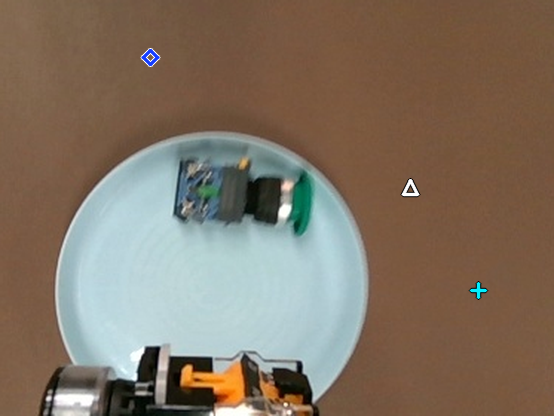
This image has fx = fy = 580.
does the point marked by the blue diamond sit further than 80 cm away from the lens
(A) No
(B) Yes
A
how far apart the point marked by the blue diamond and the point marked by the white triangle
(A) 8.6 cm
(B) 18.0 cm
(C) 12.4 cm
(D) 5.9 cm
B
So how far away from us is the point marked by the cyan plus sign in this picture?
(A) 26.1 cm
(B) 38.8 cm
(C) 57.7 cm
B
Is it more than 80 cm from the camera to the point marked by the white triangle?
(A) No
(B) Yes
A
